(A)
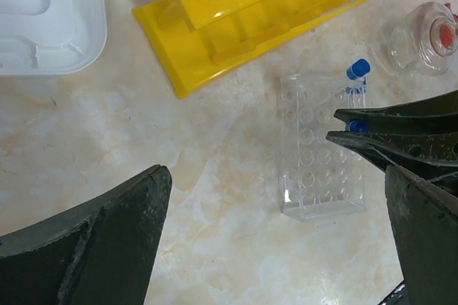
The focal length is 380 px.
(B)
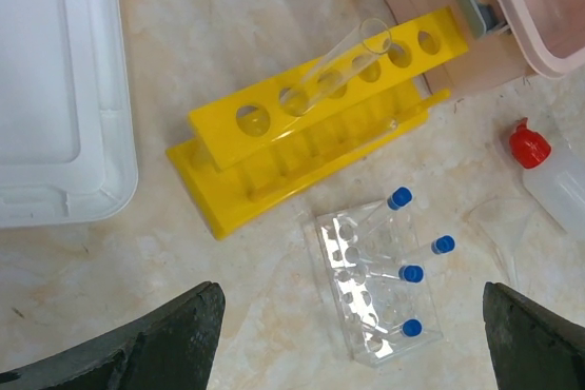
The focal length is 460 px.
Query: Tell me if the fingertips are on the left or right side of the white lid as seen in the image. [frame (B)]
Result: right
